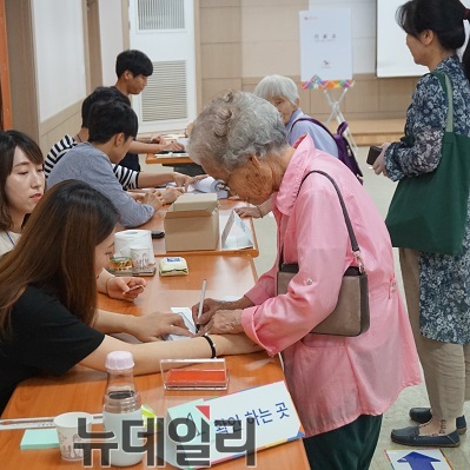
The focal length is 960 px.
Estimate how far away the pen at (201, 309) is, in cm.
254.4
